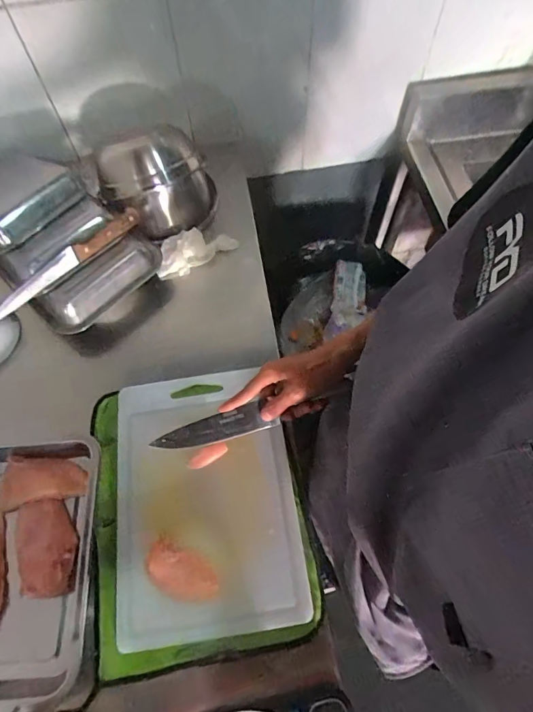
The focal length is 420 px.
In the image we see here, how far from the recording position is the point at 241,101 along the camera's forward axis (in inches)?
37.87

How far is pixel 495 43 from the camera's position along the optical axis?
2.757 feet

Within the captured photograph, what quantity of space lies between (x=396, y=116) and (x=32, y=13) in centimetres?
73.6

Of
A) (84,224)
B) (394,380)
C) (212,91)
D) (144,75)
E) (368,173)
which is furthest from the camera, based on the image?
(368,173)

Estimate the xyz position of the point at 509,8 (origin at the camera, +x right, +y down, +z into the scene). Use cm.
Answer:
(46.2, -66.0, 79.4)

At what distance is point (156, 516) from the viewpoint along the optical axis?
1.863 feet

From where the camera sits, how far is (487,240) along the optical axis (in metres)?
0.306

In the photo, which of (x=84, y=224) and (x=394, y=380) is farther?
(x=84, y=224)

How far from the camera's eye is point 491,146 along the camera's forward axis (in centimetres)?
97.9

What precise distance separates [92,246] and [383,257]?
0.786m

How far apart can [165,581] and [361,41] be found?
0.977 meters

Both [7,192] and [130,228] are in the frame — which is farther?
[7,192]

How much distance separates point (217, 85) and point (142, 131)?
186 mm

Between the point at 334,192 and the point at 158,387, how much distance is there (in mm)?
772

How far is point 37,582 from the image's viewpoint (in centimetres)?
52.3

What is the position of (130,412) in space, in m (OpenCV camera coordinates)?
(-0.205, 0.085, 0.628)

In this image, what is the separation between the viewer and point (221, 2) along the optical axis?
2.222 feet

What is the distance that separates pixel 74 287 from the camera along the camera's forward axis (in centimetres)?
65.3

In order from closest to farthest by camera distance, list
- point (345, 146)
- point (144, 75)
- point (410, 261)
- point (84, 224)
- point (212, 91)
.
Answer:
point (84, 224)
point (144, 75)
point (212, 91)
point (345, 146)
point (410, 261)

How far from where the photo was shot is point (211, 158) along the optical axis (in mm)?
943

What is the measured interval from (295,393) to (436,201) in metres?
0.785

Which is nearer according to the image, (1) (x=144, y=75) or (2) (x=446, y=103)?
(1) (x=144, y=75)

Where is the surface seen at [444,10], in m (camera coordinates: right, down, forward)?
(0.328, -0.633, 0.767)
